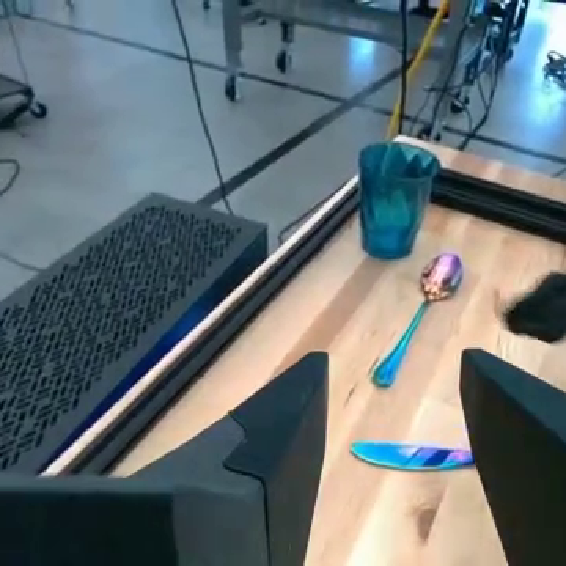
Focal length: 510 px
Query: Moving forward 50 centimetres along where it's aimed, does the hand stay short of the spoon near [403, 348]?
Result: No
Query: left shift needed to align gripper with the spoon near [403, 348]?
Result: No
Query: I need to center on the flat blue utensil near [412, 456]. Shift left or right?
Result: Right
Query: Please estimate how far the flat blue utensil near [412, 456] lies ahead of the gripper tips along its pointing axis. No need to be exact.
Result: Approximately 9 inches
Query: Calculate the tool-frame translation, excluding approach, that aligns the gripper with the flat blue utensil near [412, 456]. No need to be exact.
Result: 1 inch to the right; 8 inches down
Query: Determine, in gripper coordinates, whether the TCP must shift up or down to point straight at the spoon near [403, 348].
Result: Down
